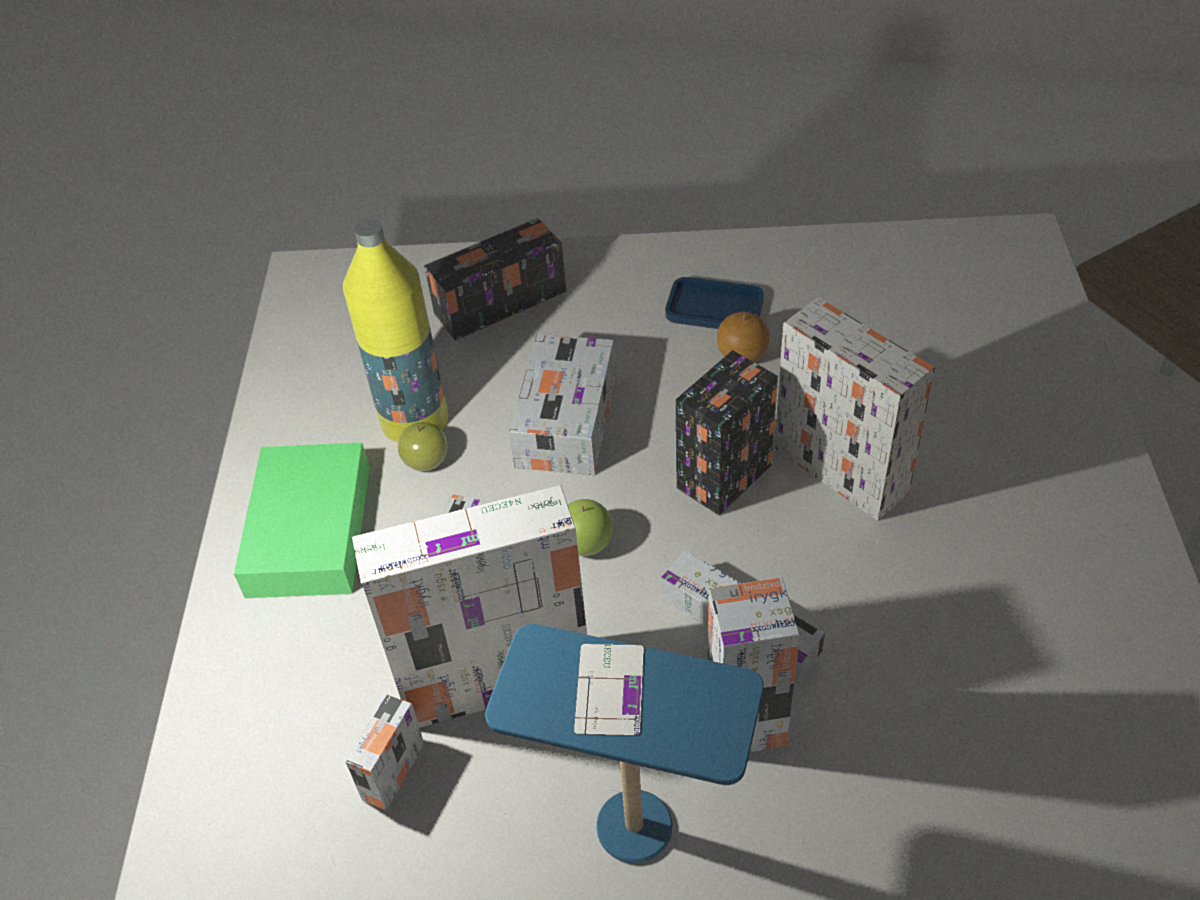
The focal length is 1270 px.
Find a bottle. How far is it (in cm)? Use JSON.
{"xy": [393, 334], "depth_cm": 146.1}
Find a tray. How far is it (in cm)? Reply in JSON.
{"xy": [710, 301], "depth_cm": 174.3}
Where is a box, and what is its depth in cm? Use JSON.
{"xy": [759, 645], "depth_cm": 114.7}
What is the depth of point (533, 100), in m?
3.487
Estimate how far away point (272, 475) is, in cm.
151.6
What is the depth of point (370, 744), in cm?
123.4
